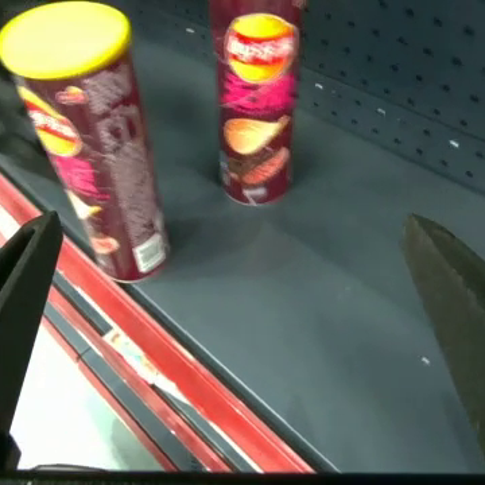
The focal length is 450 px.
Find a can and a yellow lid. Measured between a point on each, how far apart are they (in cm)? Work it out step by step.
Can: pixel (255, 24), depth ≈ 29.1 cm
Yellow lid: pixel (66, 38), depth ≈ 23.9 cm
Gap in the image plane ≈ 11.3 cm
Depth gap = 29.1 - 23.9 = 5.2 cm
Straight-line distance = sqrt(gap in the image plane^2 + depth gap^2) = sqrt(11.3^2 + 5.2^2) = 12.4 cm
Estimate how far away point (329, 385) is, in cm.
32.2
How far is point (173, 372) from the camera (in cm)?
36.6
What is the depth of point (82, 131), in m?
0.267
